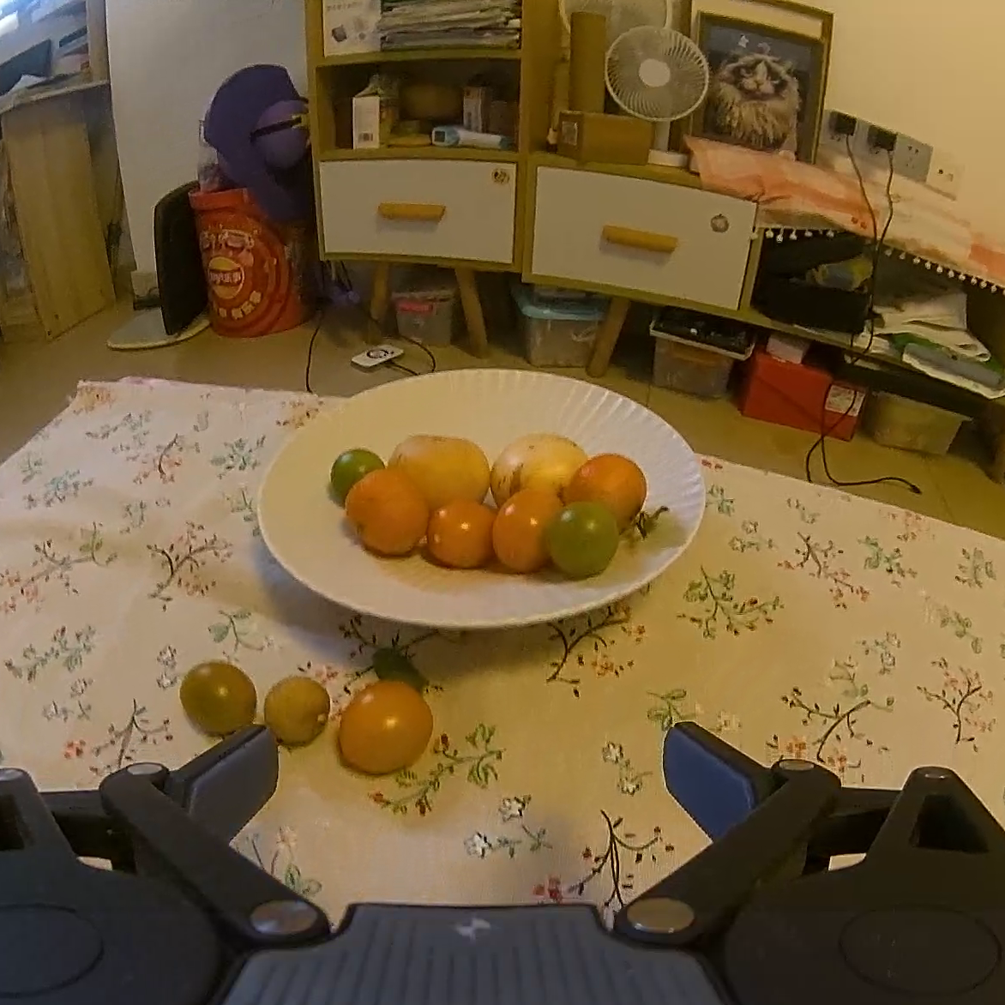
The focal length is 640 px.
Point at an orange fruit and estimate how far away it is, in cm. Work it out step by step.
Pixel: (388, 508)
Edges: (366, 475), (411, 550)
Apparent size = sqrt((411 - 366)^2 + (550 - 475)^2) = 87 px
Physical size ≈ 3.8 cm
Depth = focal length * physical size / apparent size = 640 * 3.8 / 87 = 28.0 cm
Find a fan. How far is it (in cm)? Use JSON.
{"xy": [654, 67], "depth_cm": 77.4}
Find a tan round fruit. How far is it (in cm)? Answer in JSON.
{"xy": [297, 706], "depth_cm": 22.9}
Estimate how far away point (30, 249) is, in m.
1.196
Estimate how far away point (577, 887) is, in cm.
19.4
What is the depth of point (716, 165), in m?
0.806
